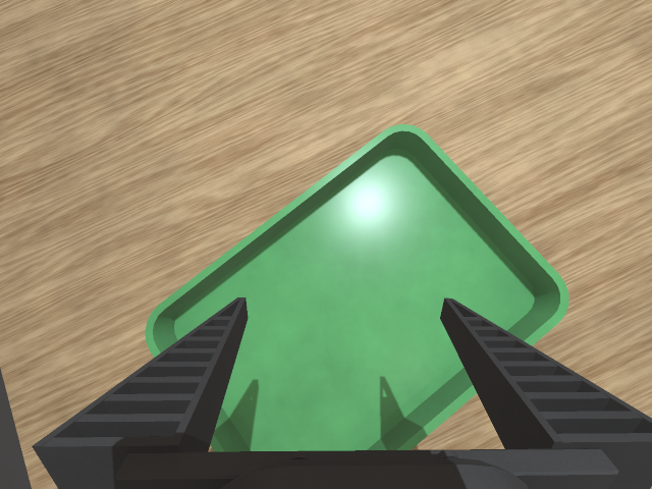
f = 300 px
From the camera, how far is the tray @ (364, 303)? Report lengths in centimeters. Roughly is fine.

29 cm

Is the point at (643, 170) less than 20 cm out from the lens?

nope

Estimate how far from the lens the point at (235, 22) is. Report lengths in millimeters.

352 mm

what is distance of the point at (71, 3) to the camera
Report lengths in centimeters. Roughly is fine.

37 cm

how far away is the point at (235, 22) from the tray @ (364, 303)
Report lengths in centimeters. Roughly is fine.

36 cm

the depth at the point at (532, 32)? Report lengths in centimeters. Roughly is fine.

33 cm

